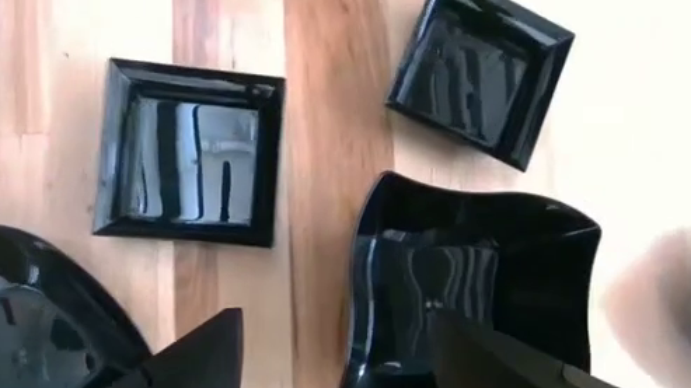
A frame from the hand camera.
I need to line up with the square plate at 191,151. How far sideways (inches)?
left: 2 in
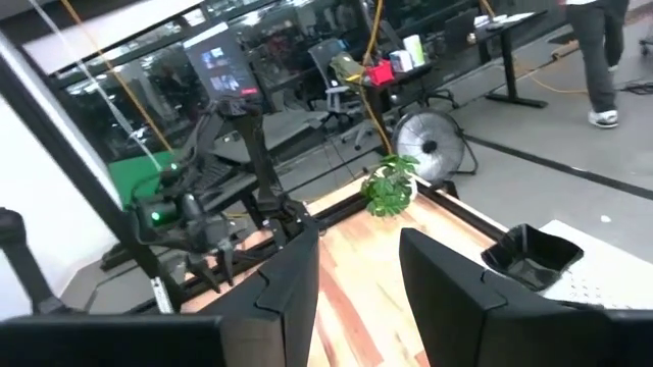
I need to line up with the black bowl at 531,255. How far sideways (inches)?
right: 10 in
